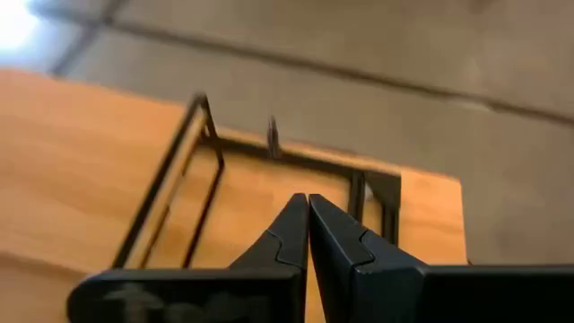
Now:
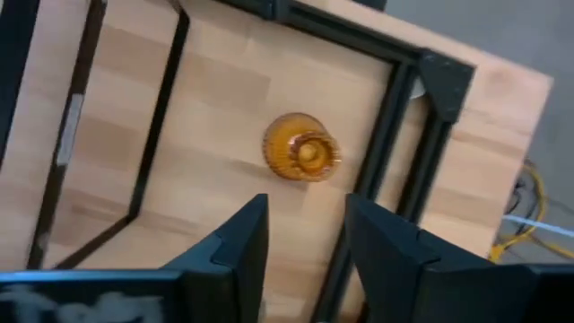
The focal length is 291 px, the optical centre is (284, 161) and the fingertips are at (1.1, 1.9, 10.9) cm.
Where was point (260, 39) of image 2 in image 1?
[267, 173]
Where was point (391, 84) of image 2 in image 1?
[351, 191]
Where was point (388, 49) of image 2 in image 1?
[344, 170]
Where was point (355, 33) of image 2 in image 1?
[324, 163]
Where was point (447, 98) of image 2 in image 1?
[388, 195]
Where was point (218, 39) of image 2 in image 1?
[241, 176]
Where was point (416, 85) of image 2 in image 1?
[366, 190]
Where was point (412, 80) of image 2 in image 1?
[363, 187]
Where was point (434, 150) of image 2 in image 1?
[390, 229]
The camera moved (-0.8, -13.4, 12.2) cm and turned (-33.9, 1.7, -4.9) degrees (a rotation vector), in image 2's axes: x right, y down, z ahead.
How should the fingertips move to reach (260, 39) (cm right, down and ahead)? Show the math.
Match in image 1: (267, 173)
Lens distortion: small
With the camera's turn undone = (267, 173) rotated by (33.9, -1.7, 4.9) degrees = (262, -20)
Disparity in y = -20 - 39 = -59 px
Pixels from centre = -20 - 161 = -181 px
Depth = (focal length * move down - pixels from centre * move ahead) / disparity = (291 * (-13.4) - (-181) * 12.2) / (-59) = (-3899.4 - (-2208.2)) / (-59) = -1691.2 / (-59) = 28.7 cm
Right of the camera = (x - centre x) * depth / focal length = (260 - 284) * 28.7 / 291 = -2.4 cm
Down from the camera = (y - centre y) * depth / focal length = (39 - 161) * 28.7 / 291 = -12.0 cm
From the fingertips = (right, down, depth) - fingertips = (-2.4, -12.0, 28.7) - (1.1, 1.9, 10.9) = (-3.5, -13.9, 17.8) cm
Is that point where the fingertips would close? no
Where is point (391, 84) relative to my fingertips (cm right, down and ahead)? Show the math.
Match in image 1: (351, 191)
Lens distortion: small
With the camera's turn undone = (351, 191) rotated by (33.9, -1.7, 4.9) degrees = (354, 13)
Disparity in y = 13 - 84 = -71 px
Pixels from centre = 13 - 161 = -148 px
Depth = (focal length * move down - pixels from centre * move ahead) / disparity = (291 * (-13.4) - (-148) * 12.2) / (-71) = (-3899.4 - (-1805.6)) / (-71) = -2093.8 / (-71) = 29.5 cm
Right of the camera = (x - centre x) * depth / focal length = (391 - 284) * 29.5 / 291 = 10.8 cm
Down from the camera = (y - centre y) * depth / focal length = (84 - 161) * 29.5 / 291 = -7.8 cm
From the fingertips = (right, down, depth) - fingertips = (10.8, -7.8, 29.5) - (1.1, 1.9, 10.9) = (9.7, -9.7, 18.6) cm
Is that point where the fingertips would close? no
